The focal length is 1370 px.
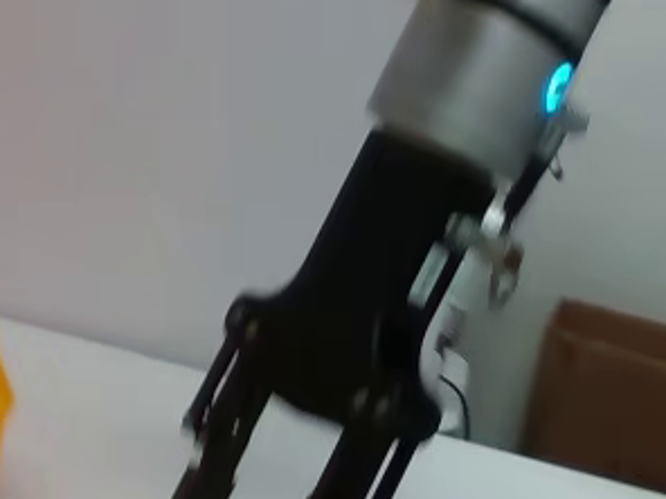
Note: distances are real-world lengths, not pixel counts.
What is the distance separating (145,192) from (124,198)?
0.013 m

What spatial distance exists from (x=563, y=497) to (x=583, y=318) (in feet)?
7.117

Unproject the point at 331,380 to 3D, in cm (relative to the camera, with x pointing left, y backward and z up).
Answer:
(0.0, -48.4, -4.7)

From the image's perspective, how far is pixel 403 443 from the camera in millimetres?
494

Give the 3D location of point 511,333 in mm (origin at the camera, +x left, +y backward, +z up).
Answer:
(-391, -2973, -184)

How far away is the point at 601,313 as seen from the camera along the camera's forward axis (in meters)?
2.896

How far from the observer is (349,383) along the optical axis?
1.584 ft

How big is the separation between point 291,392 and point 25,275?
397 mm

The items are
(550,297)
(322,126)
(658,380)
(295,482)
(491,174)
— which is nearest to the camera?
(491,174)

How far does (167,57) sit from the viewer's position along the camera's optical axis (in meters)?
0.812

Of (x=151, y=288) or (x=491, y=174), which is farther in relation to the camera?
(x=151, y=288)

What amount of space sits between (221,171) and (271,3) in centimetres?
10.3

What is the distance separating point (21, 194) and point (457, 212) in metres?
0.426

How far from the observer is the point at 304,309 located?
0.484 m

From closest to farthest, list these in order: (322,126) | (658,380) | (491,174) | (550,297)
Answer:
(491,174)
(322,126)
(658,380)
(550,297)

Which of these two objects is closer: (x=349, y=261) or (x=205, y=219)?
(x=349, y=261)

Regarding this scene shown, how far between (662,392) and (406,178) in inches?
86.61

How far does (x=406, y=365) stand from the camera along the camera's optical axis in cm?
48.8

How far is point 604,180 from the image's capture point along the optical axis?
2.889m

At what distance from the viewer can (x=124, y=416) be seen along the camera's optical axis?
28.67 inches

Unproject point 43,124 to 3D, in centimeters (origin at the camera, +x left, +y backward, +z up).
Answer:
(17.0, -82.7, 7.3)

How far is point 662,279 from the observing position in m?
2.926

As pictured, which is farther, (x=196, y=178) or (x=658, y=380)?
(x=658, y=380)
